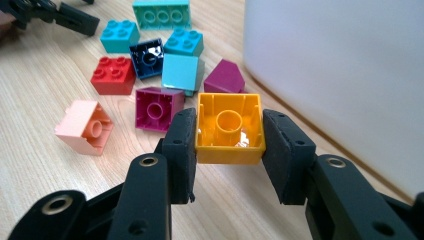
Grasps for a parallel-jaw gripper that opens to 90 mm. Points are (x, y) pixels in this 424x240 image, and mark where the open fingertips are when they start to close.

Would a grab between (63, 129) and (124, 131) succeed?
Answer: Yes

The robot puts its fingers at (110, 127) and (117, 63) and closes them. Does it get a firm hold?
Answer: No

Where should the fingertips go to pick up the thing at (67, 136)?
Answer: [[82, 182], [98, 97]]

